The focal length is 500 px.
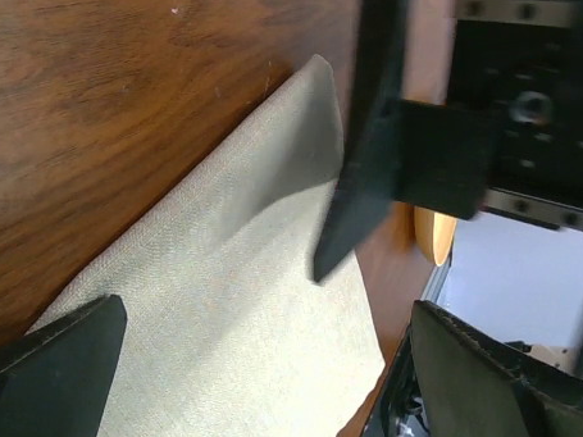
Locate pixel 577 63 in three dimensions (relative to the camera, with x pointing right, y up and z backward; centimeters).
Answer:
(10.2, 5.5, -17.7)

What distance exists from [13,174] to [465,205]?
18.0cm

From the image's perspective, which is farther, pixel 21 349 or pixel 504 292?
pixel 504 292

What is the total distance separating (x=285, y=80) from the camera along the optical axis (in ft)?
0.771

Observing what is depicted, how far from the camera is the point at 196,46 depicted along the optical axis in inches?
6.85

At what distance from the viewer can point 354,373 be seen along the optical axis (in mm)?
371

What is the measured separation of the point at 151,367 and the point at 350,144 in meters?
0.110

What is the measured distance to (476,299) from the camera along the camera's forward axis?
2.819 feet

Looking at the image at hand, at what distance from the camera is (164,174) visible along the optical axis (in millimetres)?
168

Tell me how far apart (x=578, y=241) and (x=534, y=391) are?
77.3 cm

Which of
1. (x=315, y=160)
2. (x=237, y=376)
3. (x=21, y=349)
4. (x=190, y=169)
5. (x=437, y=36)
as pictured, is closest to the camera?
(x=21, y=349)

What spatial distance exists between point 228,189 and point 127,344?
71mm

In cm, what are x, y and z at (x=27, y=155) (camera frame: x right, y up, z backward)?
(-6.4, 1.5, -12.1)

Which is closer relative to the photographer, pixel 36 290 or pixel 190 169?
pixel 36 290

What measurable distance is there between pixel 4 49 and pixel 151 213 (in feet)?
0.214

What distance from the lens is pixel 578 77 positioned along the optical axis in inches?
7.03

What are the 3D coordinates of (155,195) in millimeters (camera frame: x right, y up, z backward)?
(-45, 8, -166)

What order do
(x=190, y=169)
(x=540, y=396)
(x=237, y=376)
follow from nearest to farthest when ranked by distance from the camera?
(x=540, y=396) < (x=190, y=169) < (x=237, y=376)

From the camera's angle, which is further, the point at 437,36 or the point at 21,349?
the point at 437,36

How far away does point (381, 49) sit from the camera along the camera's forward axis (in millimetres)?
198

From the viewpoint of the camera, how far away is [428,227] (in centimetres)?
51.6

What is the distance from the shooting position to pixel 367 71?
0.201 meters

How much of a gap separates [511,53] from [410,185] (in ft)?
0.230
